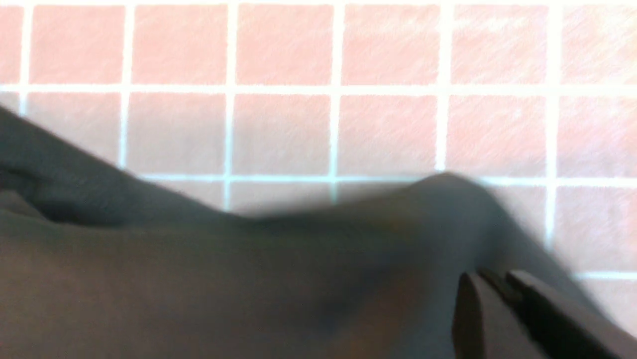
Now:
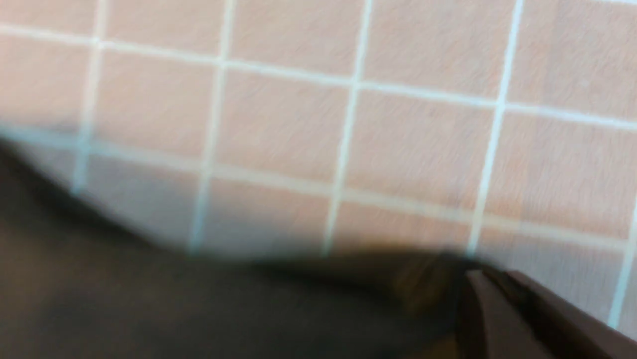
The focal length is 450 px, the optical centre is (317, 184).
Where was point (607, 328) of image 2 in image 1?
on the gripper
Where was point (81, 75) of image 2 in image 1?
out of view
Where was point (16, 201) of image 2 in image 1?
out of view
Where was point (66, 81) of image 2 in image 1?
out of view
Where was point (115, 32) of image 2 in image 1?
out of view
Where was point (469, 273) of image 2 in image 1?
on the gripper
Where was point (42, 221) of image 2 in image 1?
out of view
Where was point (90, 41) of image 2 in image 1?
out of view
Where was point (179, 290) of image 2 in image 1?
out of view
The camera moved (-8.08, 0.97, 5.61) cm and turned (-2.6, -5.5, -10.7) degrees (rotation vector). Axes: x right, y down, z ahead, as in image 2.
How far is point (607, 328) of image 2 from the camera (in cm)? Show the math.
Match in image 1: it moves with the camera, so can't triangulate
Depth by eye ≈ 9.2 cm
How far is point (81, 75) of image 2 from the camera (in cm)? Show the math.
Match in image 1: out of view, so can't triangulate
Depth by eye ≈ 15.5 cm
